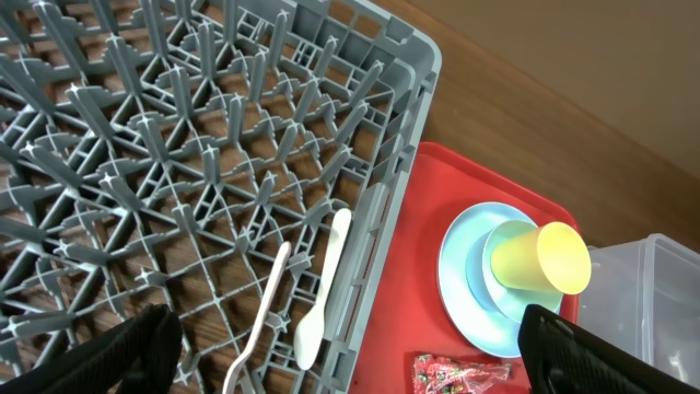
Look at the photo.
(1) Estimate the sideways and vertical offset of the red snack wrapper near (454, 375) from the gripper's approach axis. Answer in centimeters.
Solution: Right 11.4 centimeters, down 27.5 centimeters.
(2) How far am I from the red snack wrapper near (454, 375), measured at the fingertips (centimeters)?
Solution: 35.5 centimeters.
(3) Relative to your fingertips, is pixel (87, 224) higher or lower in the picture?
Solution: Higher.
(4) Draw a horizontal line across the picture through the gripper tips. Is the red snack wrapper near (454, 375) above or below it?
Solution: Below.
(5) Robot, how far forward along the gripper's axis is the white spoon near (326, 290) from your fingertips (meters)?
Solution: 0.199 meters.
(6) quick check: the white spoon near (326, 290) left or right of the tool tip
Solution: Left.
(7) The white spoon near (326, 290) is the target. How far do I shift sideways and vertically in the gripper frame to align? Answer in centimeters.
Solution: Left 2.3 centimeters, down 16.0 centimeters.
